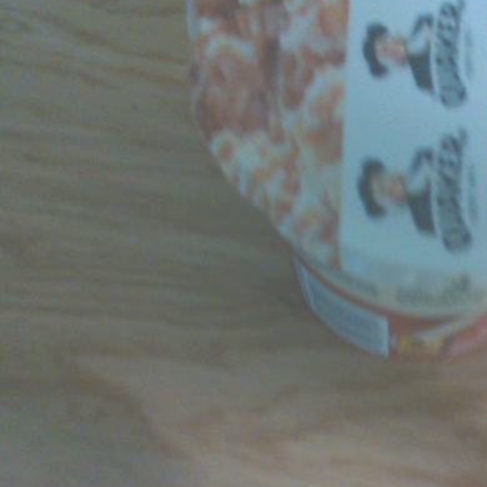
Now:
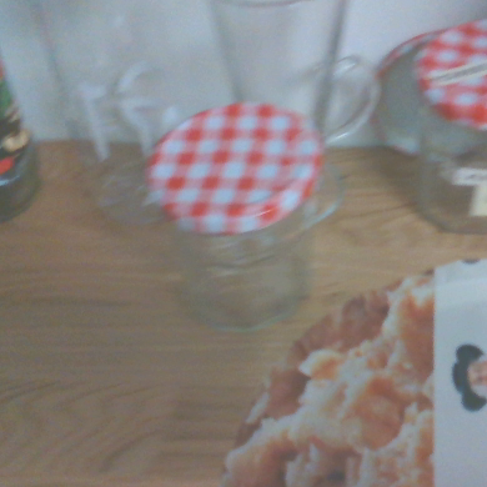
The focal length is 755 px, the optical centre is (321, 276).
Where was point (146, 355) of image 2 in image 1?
out of view
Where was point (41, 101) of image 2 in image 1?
out of view
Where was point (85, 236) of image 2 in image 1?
out of view
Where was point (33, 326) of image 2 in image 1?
out of view
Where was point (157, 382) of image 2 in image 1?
out of view
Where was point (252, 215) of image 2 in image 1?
out of view
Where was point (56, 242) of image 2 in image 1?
out of view
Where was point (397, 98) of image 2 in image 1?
out of view
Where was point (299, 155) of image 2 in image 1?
out of view
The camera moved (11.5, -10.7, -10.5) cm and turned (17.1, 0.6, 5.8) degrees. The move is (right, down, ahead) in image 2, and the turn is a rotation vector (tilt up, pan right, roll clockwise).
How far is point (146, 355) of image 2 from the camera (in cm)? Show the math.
Same point in image 1: out of view, so can't triangulate
Depth ≈ 41.6 cm
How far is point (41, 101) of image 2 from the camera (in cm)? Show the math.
Same point in image 1: out of view, so can't triangulate
Depth ≈ 51.8 cm
